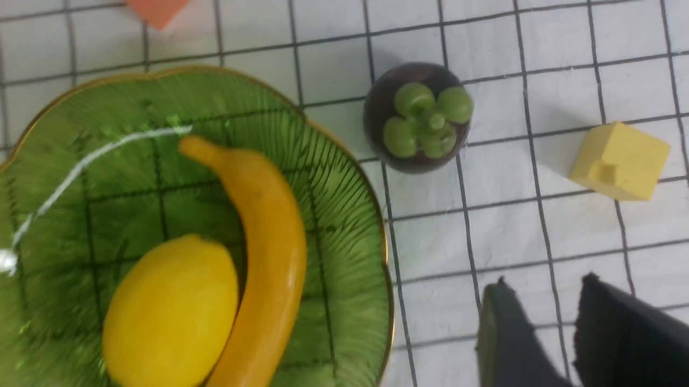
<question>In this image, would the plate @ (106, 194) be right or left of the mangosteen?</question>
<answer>Left.</answer>
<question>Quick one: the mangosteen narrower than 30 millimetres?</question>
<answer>No.</answer>
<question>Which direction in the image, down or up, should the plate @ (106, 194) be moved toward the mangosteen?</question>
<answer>Up.</answer>
